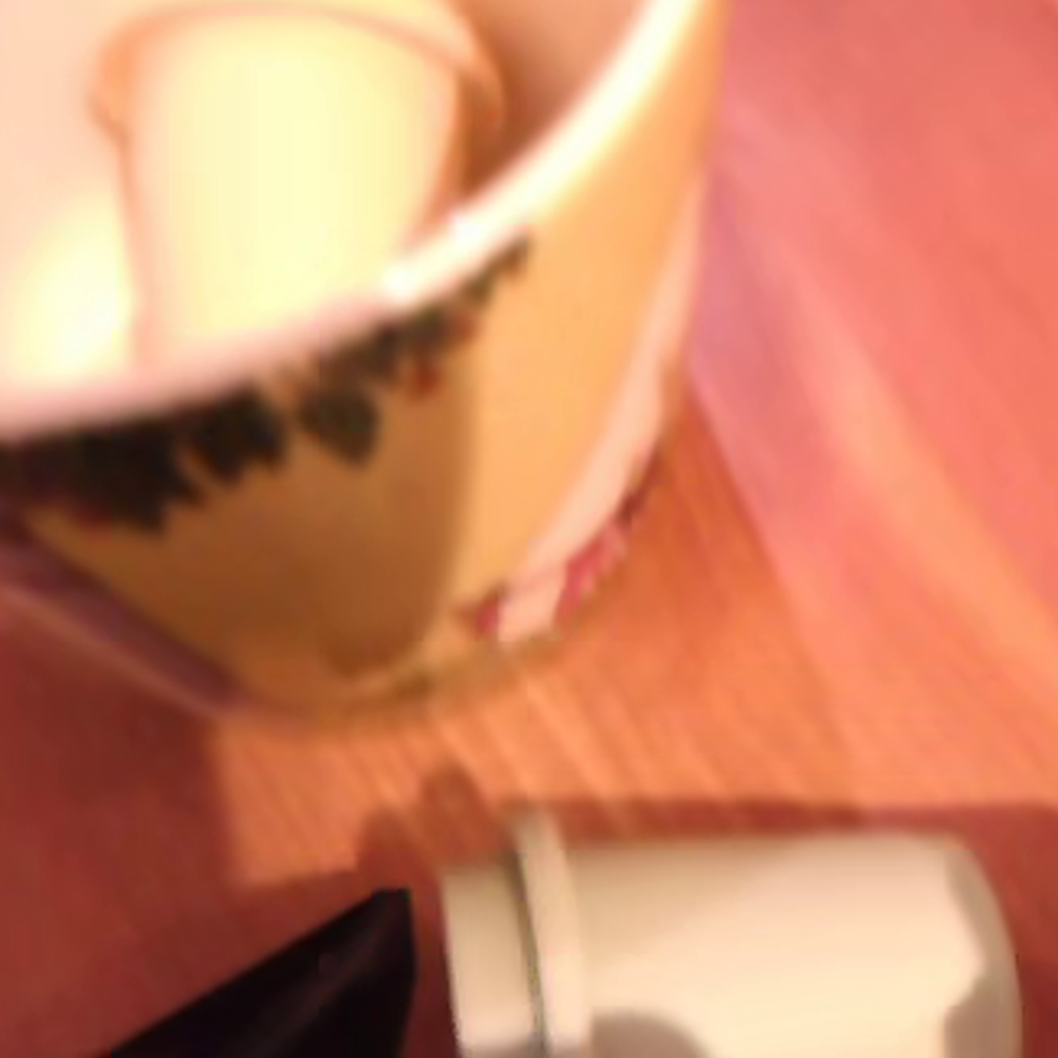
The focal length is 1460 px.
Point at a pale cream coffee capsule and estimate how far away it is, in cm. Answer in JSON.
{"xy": [297, 99], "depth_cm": 12.8}
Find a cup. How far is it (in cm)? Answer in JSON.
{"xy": [704, 1027], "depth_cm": 11.1}
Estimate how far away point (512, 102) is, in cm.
14.0
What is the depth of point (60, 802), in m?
0.144
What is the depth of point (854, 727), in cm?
14.7
